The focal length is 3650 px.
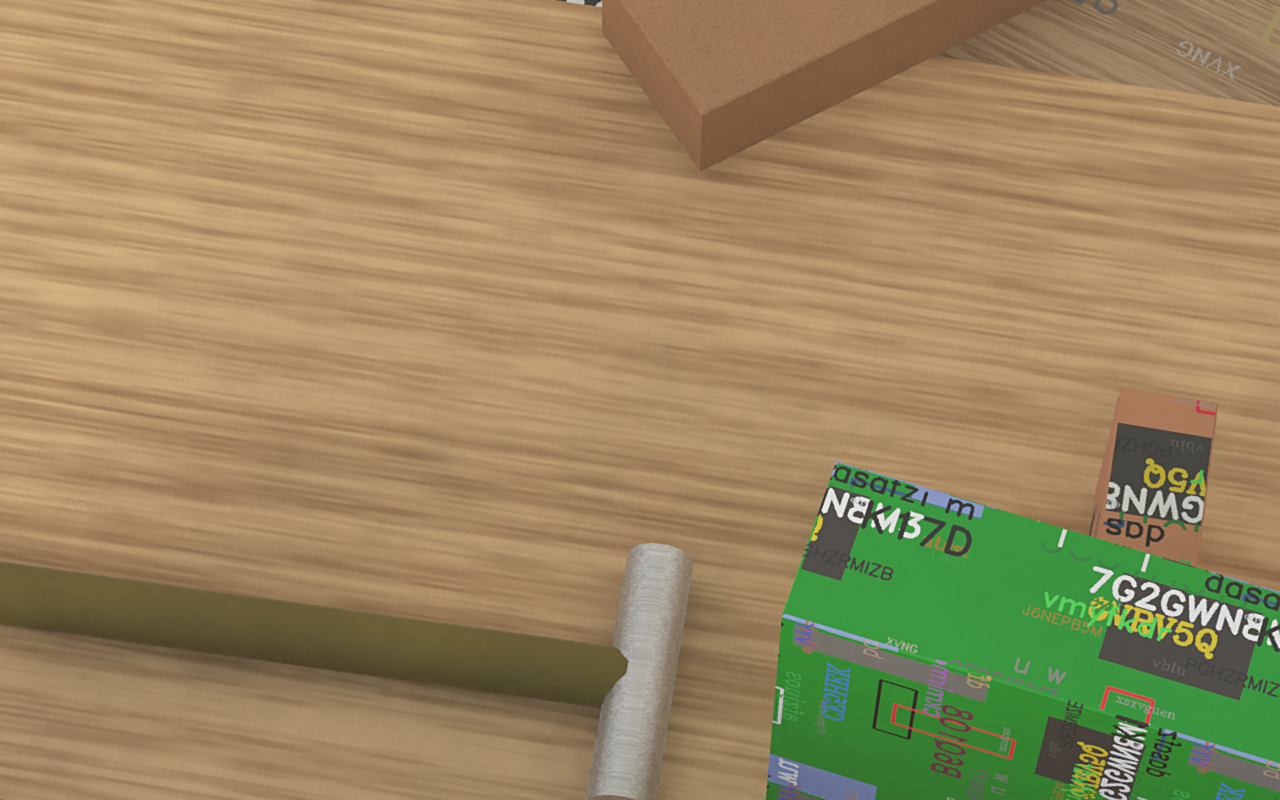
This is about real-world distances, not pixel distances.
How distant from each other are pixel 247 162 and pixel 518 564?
0.228 m

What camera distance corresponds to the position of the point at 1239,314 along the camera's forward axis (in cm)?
154.3

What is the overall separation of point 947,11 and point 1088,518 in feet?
0.781

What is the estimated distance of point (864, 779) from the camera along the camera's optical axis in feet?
3.981

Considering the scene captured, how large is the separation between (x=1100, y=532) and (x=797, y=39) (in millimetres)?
283

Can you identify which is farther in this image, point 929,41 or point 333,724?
point 929,41

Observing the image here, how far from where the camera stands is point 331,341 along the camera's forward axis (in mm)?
1535

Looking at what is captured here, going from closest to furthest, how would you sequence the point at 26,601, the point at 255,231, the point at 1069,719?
the point at 1069,719, the point at 26,601, the point at 255,231

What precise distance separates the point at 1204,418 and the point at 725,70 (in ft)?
0.882

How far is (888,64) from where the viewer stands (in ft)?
5.216

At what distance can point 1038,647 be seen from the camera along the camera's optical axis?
112.4 cm

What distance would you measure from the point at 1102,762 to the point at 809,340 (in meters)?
0.423

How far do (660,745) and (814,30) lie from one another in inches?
12.94

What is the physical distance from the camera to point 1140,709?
3.653 ft

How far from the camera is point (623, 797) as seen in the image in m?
1.407

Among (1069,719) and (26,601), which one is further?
(26,601)

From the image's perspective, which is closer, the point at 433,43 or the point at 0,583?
the point at 0,583

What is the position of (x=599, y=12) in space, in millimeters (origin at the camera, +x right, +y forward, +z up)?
(-18, 1618, 172)

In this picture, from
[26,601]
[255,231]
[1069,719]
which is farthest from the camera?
[255,231]

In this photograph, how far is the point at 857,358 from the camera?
153.2 centimetres

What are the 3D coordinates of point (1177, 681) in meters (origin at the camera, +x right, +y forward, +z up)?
(0.165, 1.118, -0.086)

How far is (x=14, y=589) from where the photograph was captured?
4.756ft

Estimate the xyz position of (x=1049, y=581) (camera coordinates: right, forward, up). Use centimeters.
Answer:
(12.7, 113.5, -5.6)
